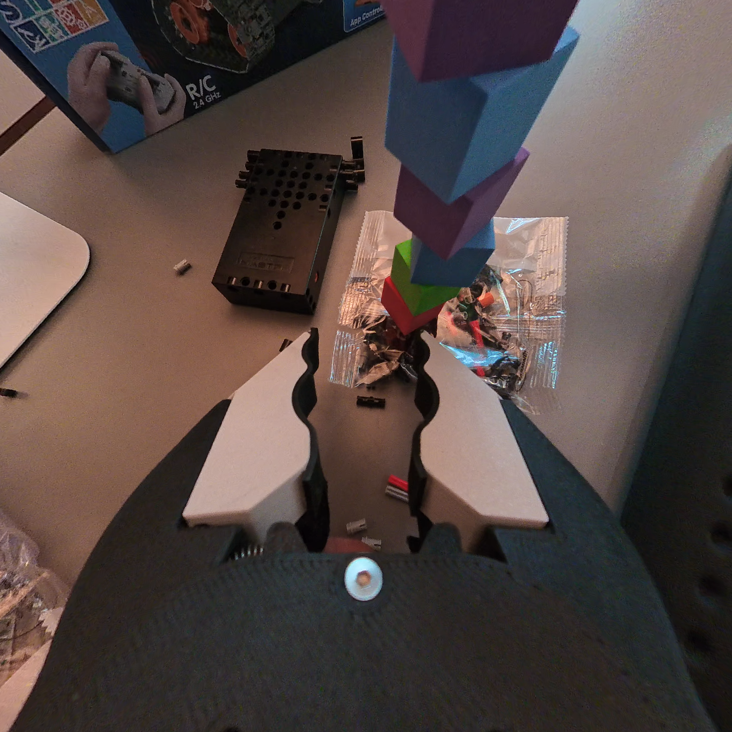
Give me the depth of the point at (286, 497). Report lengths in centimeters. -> approx. 7 cm
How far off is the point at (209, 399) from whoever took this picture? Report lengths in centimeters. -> approx. 18 cm
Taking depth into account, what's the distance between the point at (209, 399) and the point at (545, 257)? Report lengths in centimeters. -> approx. 22 cm
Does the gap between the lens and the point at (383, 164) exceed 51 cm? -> no
